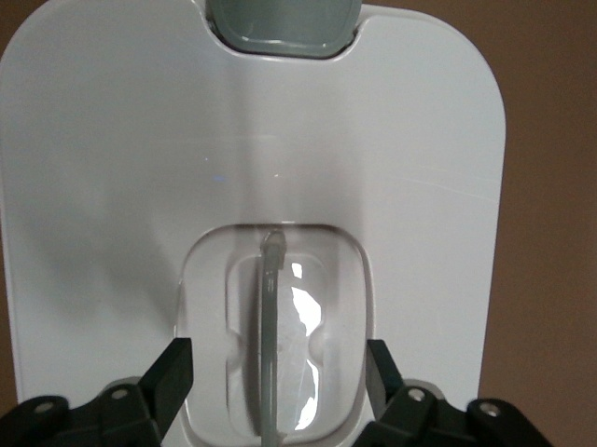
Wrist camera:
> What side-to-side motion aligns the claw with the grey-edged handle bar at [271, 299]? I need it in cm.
Left 0.4 centimeters
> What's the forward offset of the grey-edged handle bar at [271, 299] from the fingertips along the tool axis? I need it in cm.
0.9 centimeters
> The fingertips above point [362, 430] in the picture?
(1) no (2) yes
(2) yes
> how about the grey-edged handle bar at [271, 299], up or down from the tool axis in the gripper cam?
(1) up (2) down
(1) up
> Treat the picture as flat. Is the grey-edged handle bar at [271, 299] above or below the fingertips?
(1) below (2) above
(2) above
